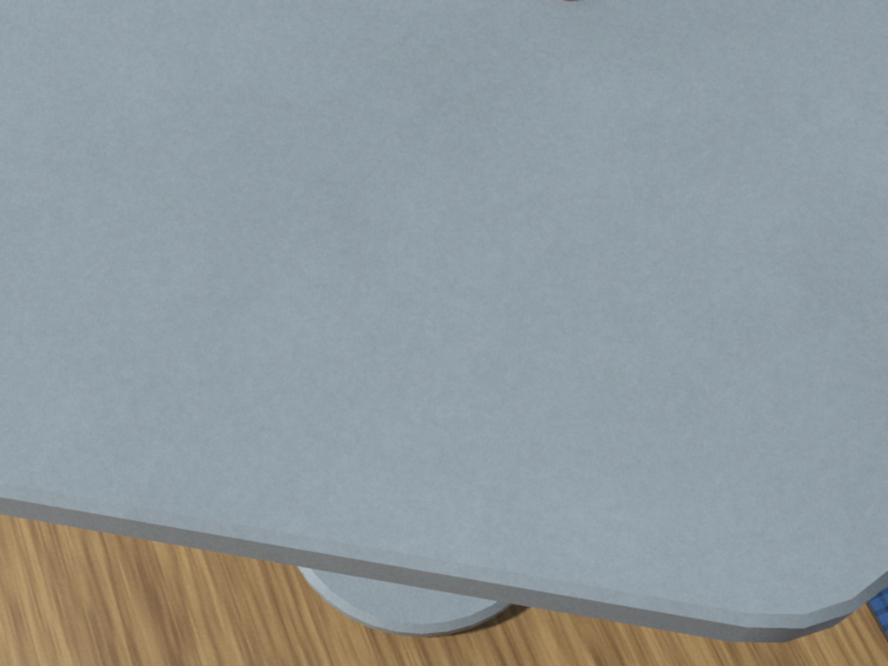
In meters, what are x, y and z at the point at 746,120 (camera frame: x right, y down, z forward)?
(0.032, -0.023, 0.133)

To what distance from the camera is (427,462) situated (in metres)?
0.114

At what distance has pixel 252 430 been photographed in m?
0.115

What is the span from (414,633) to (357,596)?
0.056 ft

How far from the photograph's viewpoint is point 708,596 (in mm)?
110

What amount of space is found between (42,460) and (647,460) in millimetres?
55

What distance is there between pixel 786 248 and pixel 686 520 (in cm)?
3.1

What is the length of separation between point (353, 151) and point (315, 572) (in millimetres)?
204

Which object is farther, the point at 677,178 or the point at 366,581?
the point at 366,581

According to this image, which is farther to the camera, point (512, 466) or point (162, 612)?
point (162, 612)

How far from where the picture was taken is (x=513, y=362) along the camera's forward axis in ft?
0.391

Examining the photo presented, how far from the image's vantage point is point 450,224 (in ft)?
0.412

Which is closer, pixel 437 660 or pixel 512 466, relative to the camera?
pixel 512 466

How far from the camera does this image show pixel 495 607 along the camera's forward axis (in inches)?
12.38

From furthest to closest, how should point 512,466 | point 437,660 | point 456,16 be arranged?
point 437,660 > point 456,16 > point 512,466

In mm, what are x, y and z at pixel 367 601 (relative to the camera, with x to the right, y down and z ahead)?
(-19, 68, 313)

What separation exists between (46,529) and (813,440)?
255 millimetres

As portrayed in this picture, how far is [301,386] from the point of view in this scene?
0.117 m

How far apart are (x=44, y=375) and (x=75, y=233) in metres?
0.016

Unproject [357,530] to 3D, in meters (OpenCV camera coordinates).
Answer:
(-0.008, 0.018, 0.111)

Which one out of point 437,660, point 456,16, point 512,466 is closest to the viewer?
point 512,466

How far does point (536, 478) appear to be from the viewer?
114 millimetres

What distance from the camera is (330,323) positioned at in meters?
0.120
